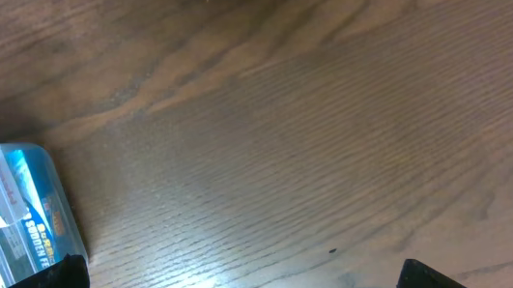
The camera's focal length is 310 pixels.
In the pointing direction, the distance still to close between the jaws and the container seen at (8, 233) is 8.7 cm.
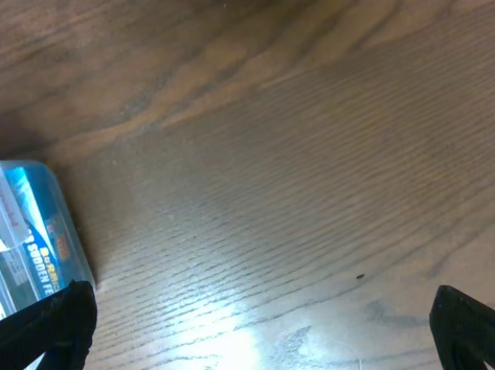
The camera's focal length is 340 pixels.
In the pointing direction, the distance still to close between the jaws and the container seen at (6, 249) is 8.8 cm.
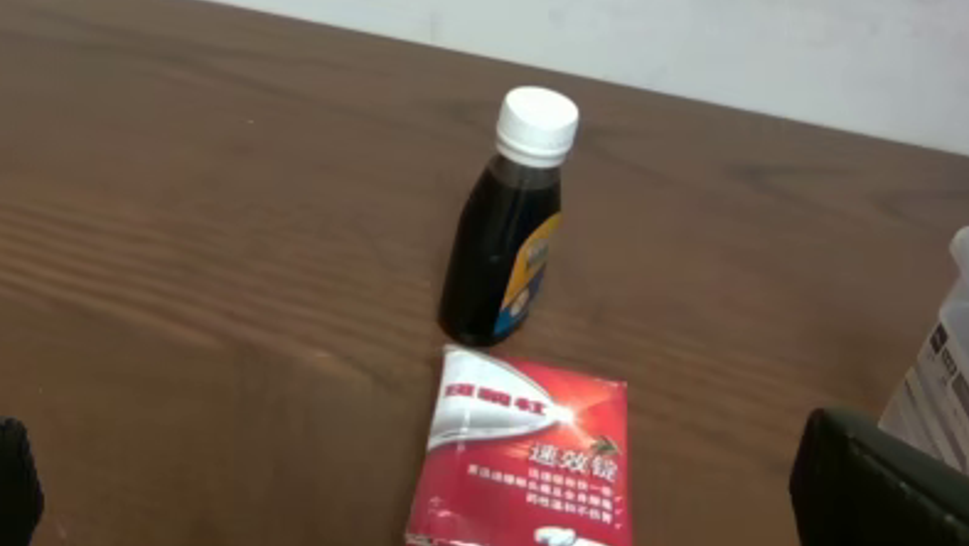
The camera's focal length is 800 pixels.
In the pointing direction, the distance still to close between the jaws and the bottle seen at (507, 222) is 20.8 cm.
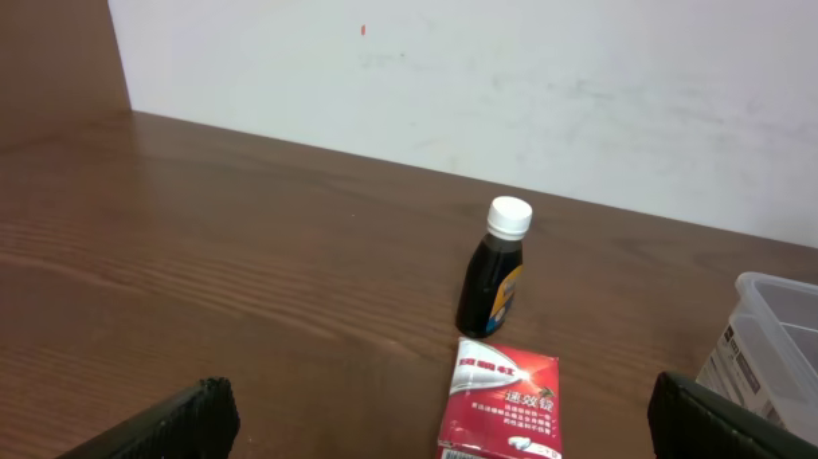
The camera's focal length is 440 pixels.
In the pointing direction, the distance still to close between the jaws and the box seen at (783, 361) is 11.6 cm.
